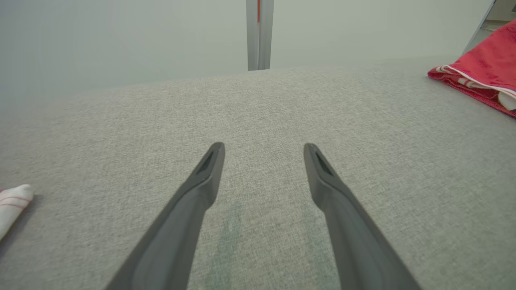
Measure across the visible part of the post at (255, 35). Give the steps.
Real size ~ 7.5 cm
Endpoints: (246, 35), (271, 35)
Apparent size = 271 - 246 = 25 px
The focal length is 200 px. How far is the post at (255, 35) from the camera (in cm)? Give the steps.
Distance = focal length * real size / apparent size = 200 * 7.5 / 25 = 60.0 cm
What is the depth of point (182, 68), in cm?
57.4
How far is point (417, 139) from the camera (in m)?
0.186
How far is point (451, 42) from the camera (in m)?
0.803
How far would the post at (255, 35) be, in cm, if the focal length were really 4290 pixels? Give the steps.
Distance = focal length * real size / apparent size = 4290 * 7.5 / 25 = 1287.0 cm
